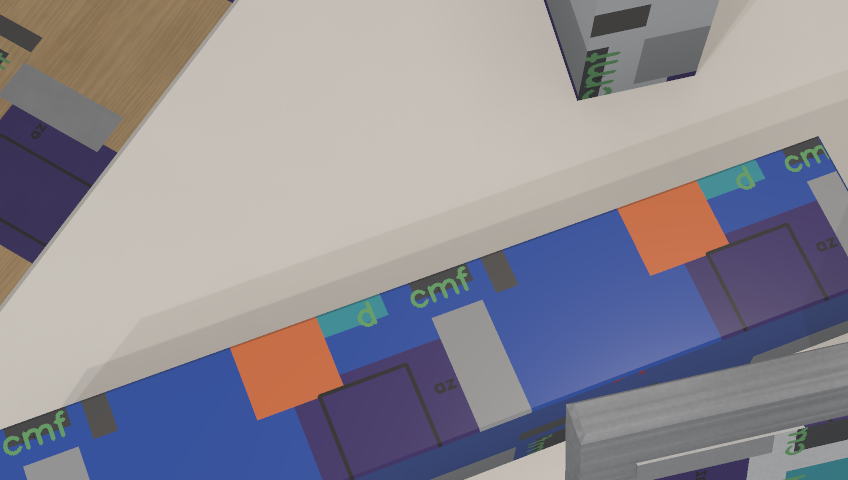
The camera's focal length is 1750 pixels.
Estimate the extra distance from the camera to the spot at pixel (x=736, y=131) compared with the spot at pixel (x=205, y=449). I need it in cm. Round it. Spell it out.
eight centimetres
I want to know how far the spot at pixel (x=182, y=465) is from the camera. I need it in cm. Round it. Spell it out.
forty-two centimetres
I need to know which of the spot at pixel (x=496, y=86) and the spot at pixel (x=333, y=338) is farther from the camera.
the spot at pixel (x=496, y=86)
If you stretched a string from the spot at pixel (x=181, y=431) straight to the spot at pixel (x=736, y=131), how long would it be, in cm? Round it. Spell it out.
nineteen centimetres
